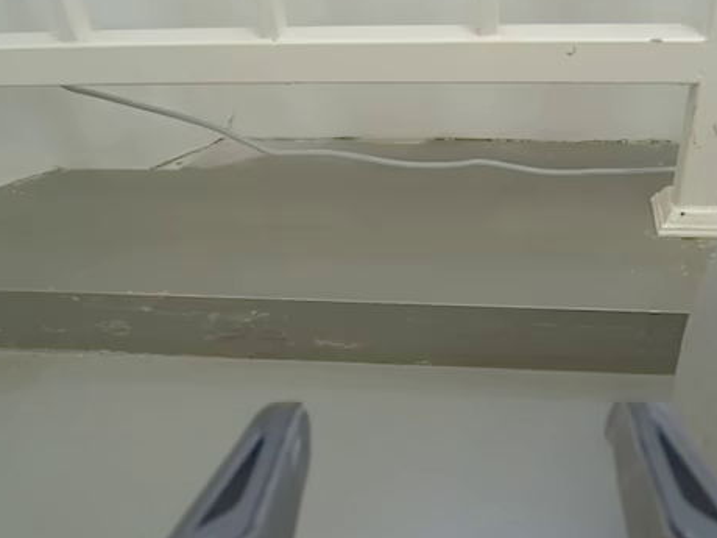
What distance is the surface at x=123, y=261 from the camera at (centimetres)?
Roughly 79.9 cm from the viewpoint.
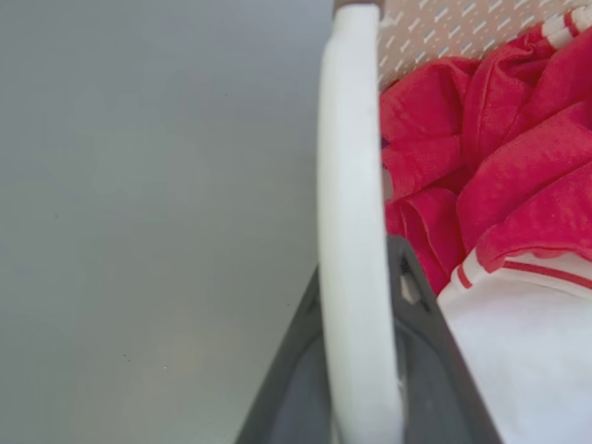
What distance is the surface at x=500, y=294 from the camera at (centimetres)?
Roughly 16.3 cm from the viewpoint.
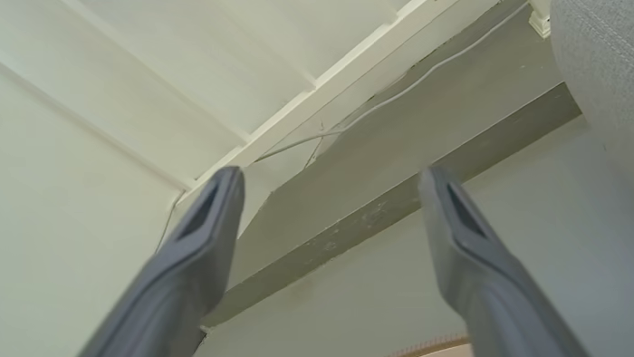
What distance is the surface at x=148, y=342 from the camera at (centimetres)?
Roughly 6.7 cm from the viewpoint.
